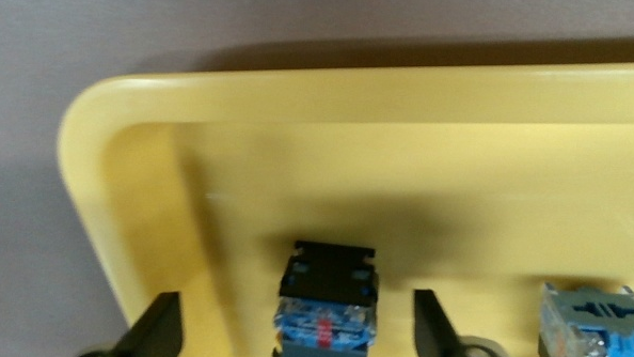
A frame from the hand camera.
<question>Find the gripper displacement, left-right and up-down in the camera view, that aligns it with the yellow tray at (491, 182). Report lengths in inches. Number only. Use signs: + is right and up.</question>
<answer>2.7, 2.0</answer>
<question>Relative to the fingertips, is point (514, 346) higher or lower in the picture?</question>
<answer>lower</answer>
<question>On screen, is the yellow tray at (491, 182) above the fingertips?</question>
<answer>yes</answer>
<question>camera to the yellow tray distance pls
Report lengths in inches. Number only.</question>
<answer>5.6</answer>
